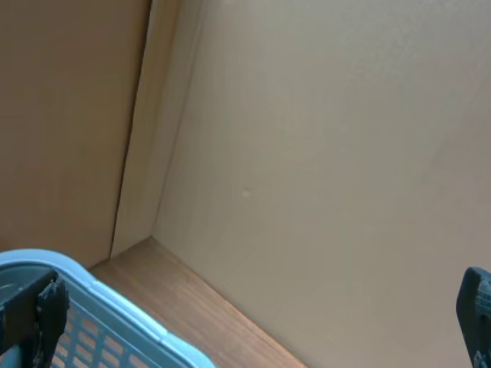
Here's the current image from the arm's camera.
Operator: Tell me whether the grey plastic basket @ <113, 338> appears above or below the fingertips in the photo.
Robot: Below
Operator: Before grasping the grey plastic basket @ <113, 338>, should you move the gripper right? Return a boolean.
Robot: False
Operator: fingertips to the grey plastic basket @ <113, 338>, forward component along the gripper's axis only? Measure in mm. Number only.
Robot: 214
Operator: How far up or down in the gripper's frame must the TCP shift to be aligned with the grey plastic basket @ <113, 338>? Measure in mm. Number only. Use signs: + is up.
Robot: -289
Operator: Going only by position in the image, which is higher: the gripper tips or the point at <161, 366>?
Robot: The gripper tips
